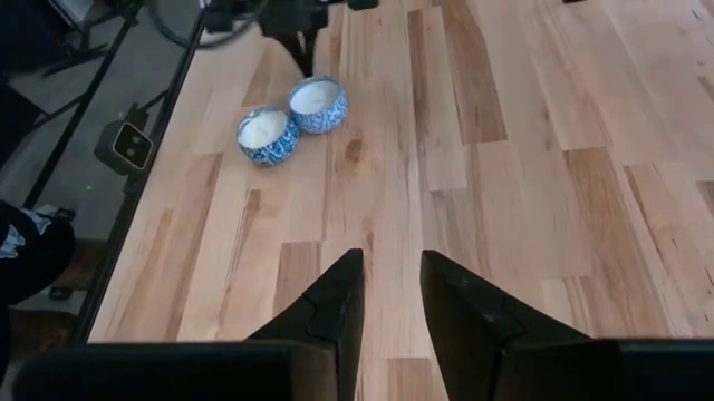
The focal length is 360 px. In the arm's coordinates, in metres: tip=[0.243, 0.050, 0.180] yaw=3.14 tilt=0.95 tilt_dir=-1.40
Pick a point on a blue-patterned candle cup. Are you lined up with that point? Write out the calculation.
Blue-patterned candle cup: pixel (269, 133)
Where the gripper would land if lowered vertically: (439, 361)
Error right in the image ≈ -0.147 m
Error up in the image ≈ 0.218 m
Image right, in the arm's axes = (cos(yaw), sin(yaw)) = (cos(3.14), sin(3.14)) = (-1.000, 0.002)
Image up, in the arm's axes = (-sin(yaw), cos(yaw)) = (-0.002, -1.000)
Move = error right × image right + error up × image up = -0.147 × (-1.000, 0.002) + 0.218 × (-0.002, -1.000) = (0.147, -0.218) m
New position = tip + move = (0.243, 0.050) + (0.147, -0.218) = (0.390, -0.168) m
Length of the move = √(0.147² + (-0.218)²) = 0.263 m
Lined up (within 0.02 m)? 0.263 ≥ 0.02, so no
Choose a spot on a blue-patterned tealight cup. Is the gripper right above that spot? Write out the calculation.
Blue-patterned tealight cup: pixel (318, 96)
Where the gripper would land if lowered vertically: (439, 361)
Error right in the image ≈ -0.099 m
Error up in the image ≈ 0.268 m
Image right, in the arm's axes = (cos(yaw), sin(yaw)) = (cos(3.14), sin(3.14)) = (-1.000, 0.002)
Image up, in the arm's axes = (-sin(yaw), cos(yaw)) = (-0.002, -1.000)
Move = error right × image right + error up × image up = -0.099 × (-1.000, 0.002) + 0.268 × (-0.002, -1.000) = (0.098, -0.268) m
New position = tip + move = (0.243, 0.050) + (0.098, -0.268) = (0.341, -0.218) m
Length of the move = √(0.098² + (-0.268)²) = 0.285 m
Lined up (within 0.02 m)? 0.285 ≥ 0.02, so no
